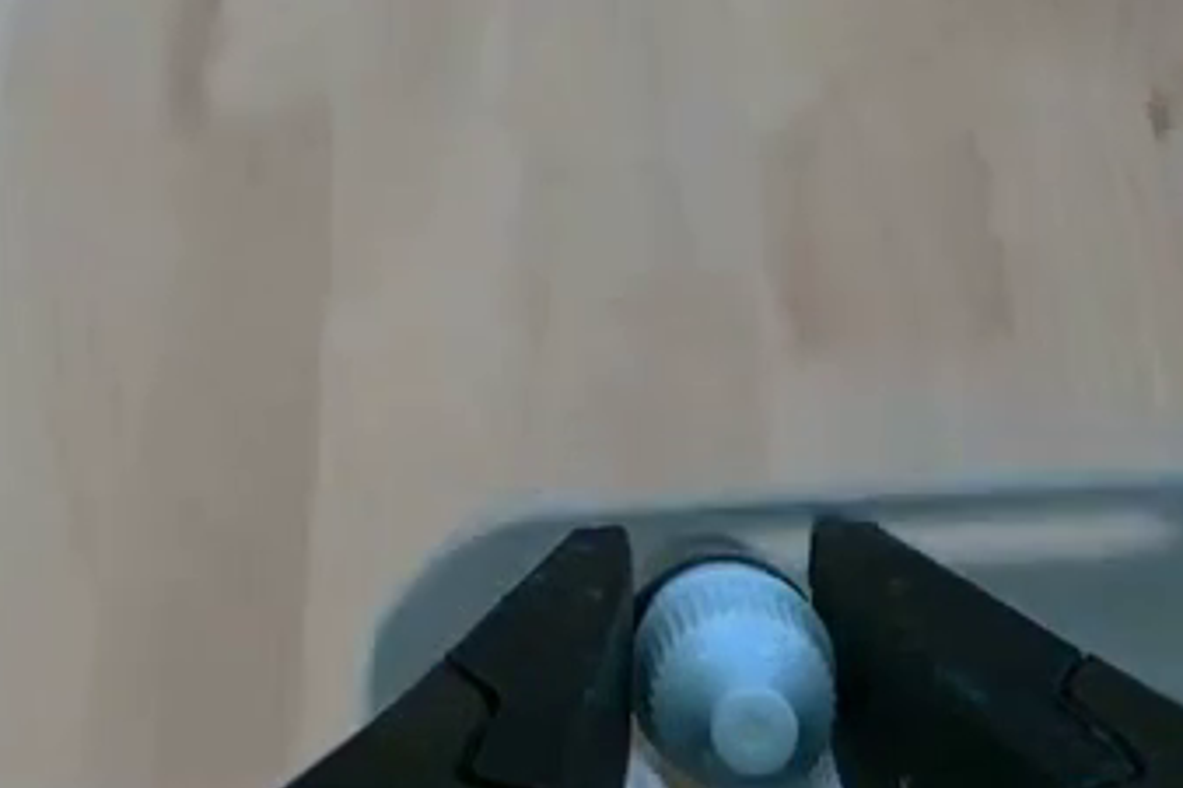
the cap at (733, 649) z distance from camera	9 cm
